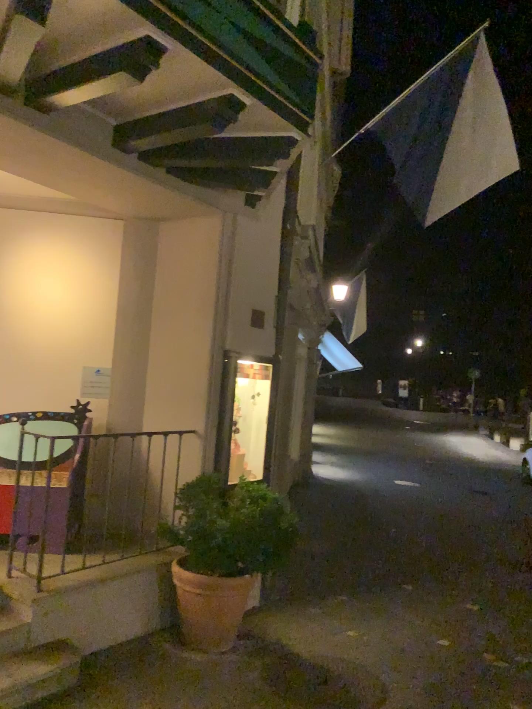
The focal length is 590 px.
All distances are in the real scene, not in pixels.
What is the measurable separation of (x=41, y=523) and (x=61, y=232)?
2273 mm

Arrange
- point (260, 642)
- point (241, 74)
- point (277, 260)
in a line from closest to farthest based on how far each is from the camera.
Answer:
point (241, 74), point (260, 642), point (277, 260)

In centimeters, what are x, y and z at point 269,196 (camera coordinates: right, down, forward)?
(3, -119, 467)

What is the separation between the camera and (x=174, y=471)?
4309 mm

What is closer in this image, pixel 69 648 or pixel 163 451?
pixel 69 648

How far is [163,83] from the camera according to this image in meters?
2.79

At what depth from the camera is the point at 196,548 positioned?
11.6 feet

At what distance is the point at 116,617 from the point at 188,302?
2.18 metres

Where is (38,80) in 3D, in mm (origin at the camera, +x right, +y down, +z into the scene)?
(-1069, -1261, 2789)

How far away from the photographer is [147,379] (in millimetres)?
4652

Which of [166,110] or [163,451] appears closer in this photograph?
[166,110]

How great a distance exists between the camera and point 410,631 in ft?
13.9

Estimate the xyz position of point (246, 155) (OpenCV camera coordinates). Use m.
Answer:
(-0.11, -1.13, 3.46)

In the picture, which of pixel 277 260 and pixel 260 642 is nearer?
pixel 260 642

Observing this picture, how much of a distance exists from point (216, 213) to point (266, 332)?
0.99 m

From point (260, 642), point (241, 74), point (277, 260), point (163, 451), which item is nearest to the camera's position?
point (241, 74)

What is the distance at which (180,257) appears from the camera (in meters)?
4.50

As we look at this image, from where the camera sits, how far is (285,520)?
12.2ft

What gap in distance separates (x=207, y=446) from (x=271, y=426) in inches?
25.7

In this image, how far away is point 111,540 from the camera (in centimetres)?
434

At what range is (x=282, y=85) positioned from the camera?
318cm

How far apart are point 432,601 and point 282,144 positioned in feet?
12.5

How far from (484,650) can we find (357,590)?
3.92 ft
